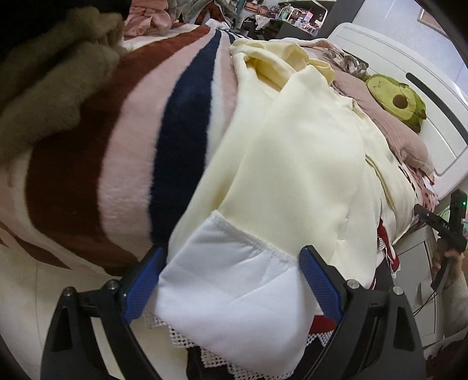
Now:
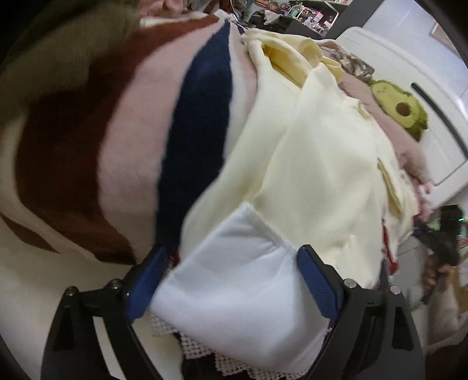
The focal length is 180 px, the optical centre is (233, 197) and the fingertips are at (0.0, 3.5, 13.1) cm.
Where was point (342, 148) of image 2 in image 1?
[323, 150]
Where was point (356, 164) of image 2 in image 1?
[341, 164]
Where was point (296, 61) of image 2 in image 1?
[279, 70]
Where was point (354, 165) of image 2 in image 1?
[339, 166]
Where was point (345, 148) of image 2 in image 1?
[327, 150]
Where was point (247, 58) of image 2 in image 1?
[232, 73]
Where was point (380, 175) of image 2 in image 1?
[373, 173]
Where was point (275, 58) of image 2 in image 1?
[261, 68]
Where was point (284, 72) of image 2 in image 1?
[271, 82]
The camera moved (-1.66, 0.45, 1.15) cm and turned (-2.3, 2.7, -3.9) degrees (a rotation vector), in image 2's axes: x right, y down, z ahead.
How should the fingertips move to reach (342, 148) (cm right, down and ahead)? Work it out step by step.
In image 1: (323, 150)
Lens distortion: too large to triangulate
Depth by eye ≈ 13.6 cm
Right of the camera ≈ 9.8 cm
Down from the camera ≈ -4.5 cm
From the fingertips = (right, down, depth) − fingertips = (9.8, -4.5, 13.6) − (0.0, 3.5, 13.1) = (9.8, -8.0, 0.5) cm
Would closing now pinch that exact spot? no
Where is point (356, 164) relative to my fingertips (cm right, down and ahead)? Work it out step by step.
In image 1: (341, 164)
Lens distortion: too large to triangulate
Depth by eye ≈ 13.9 cm
Right of the camera ≈ 11.7 cm
Down from the camera ≈ -3.2 cm
From the fingertips = (right, down, depth) − fingertips = (11.7, -3.2, 13.9) − (0.0, 3.5, 13.1) = (11.7, -6.7, 0.8) cm
Would closing now pinch that exact spot? no
